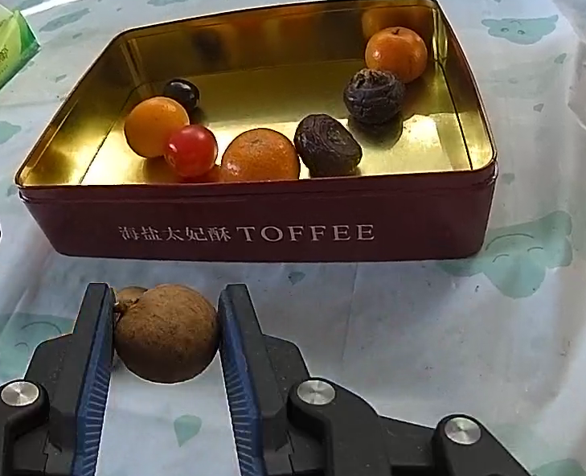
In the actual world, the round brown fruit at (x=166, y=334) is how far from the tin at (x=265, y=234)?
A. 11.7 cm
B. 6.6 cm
A
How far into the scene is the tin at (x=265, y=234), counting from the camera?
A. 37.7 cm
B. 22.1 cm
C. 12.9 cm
B
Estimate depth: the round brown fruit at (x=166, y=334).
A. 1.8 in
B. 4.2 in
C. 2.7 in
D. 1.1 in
B
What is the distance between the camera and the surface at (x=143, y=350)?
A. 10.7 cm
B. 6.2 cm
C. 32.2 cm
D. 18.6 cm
A
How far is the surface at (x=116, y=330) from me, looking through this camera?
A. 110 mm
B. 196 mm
A
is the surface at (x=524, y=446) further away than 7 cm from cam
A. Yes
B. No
A
